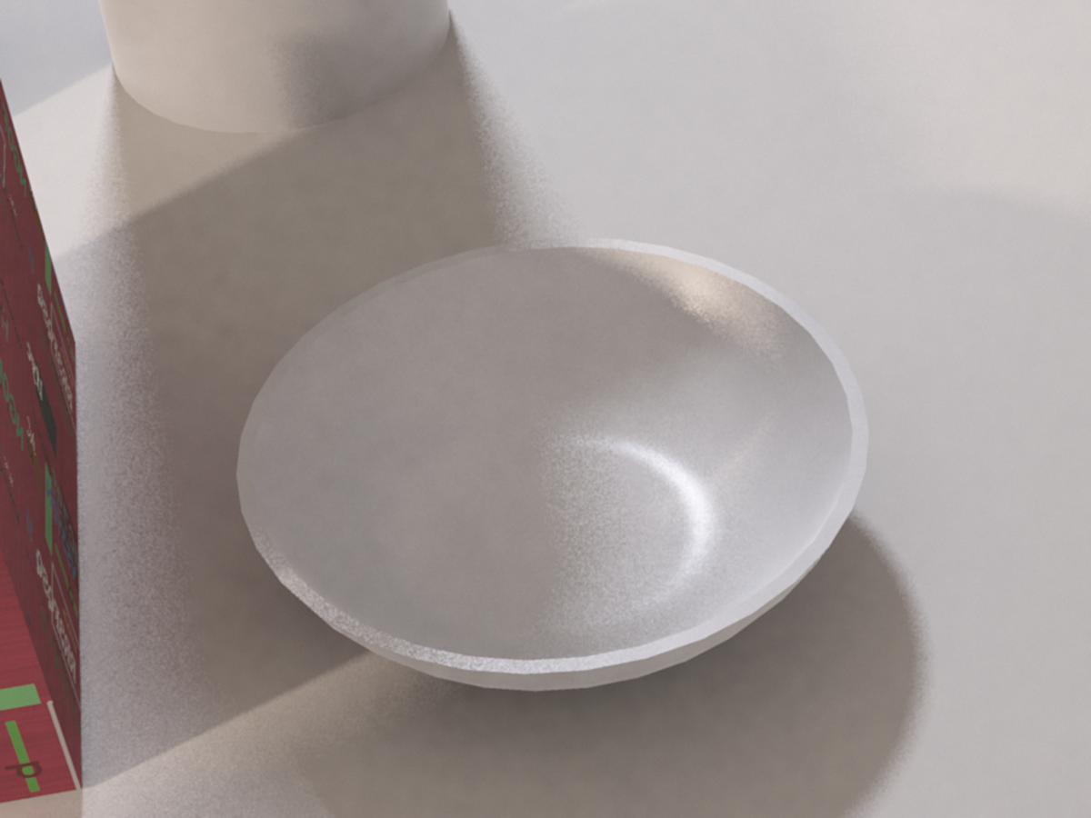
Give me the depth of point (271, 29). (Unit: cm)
Roughly 55.0 centimetres.

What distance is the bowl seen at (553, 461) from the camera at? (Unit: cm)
Roughly 46.9 centimetres.

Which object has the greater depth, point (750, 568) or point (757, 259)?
Point (757, 259).

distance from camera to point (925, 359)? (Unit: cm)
Roughly 48.9 centimetres.

